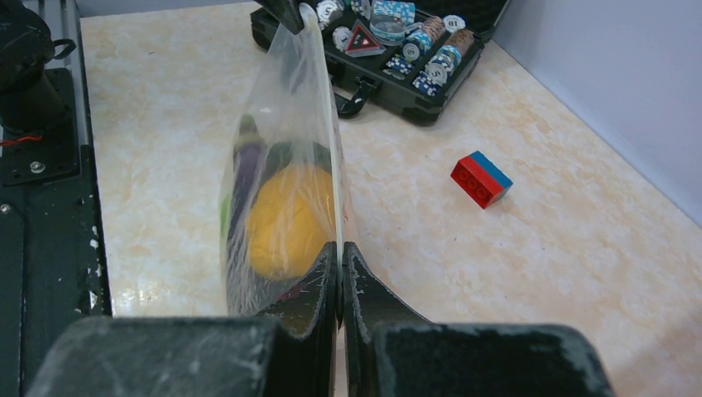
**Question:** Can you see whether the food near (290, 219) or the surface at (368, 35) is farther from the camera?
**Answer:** surface at (368, 35)

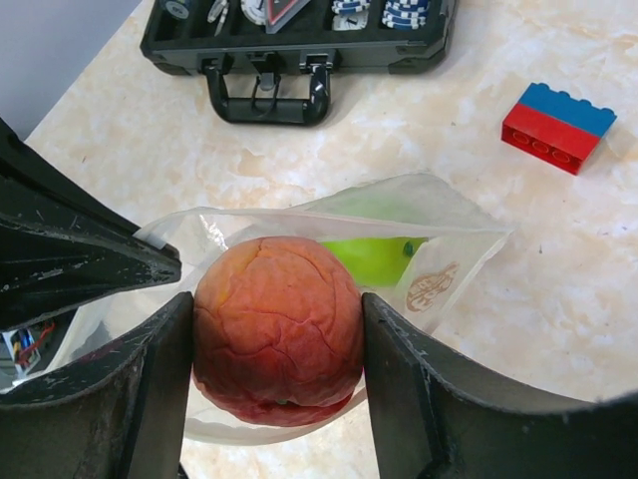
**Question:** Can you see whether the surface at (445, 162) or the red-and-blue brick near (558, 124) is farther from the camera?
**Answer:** surface at (445, 162)

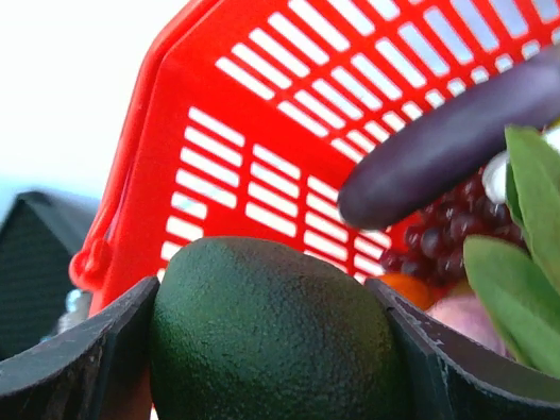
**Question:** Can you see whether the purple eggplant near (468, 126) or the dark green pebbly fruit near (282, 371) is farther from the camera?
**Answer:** purple eggplant

